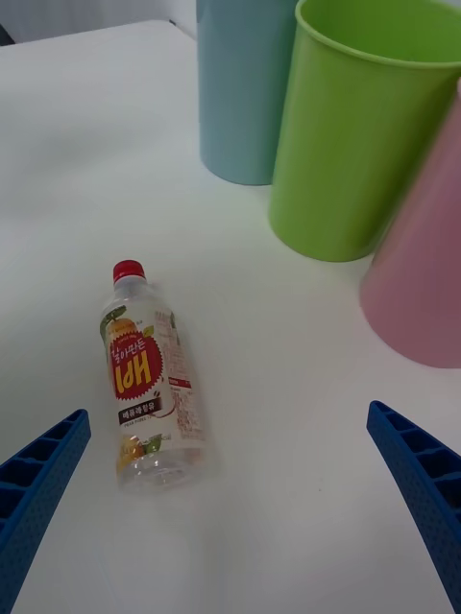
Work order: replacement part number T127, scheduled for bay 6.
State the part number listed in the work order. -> The part number is T127.
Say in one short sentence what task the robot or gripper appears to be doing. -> The gripper seems to be approaching the item lying on the table, perhaps to pick it up and sort it into a bin.
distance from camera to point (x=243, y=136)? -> 46.7 cm
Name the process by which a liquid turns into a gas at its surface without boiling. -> Evaporation
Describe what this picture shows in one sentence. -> A clear plastic bottle with a red cap and Korean writing on its label lies on a white surface near blue, green and pink containers, with blue gripper fingers at the lower edges.
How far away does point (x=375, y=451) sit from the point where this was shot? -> 33.1 cm
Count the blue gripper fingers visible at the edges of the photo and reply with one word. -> Two
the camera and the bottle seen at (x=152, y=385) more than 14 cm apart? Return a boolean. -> True
